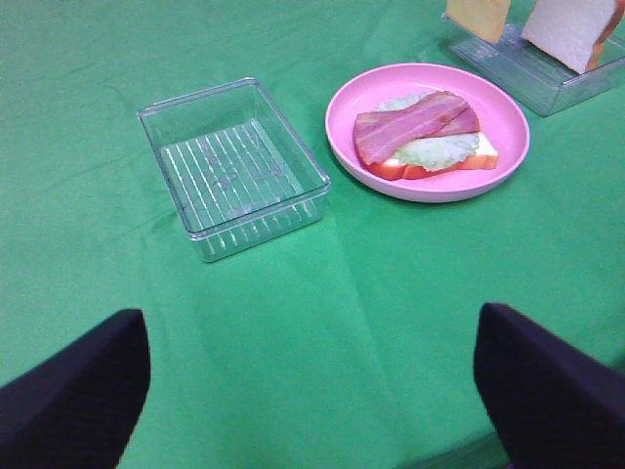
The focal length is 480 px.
Estimate, in the real 3D scene, the distance from point x=367, y=63 to point x=281, y=178. I need it in mm. No need to be exact. Leave out the unit. 237
For point x=200, y=141 and point x=367, y=63, whose distance to the camera is larger? point x=367, y=63
what is distance between point x=395, y=232 and point x=586, y=347
I need it in mm. No need to be exact. Leave out the unit. 176
What's the distance to point x=281, y=178 from the camera position? I need it in mm. No need to be exact. Leave out the unit. 500
Which of these is closer to the viewer: point x=280, y=87 or point x=395, y=232? point x=395, y=232
Can you tell how much farther the camera is from point x=243, y=143 than from point x=586, y=347? I need it in mm. No need to be exact. Leave out the unit. 162
Estimate the distance that separates point x=200, y=141 and point x=243, y=143. I need it in mm. No need to be exact. Leave out the unit. 49
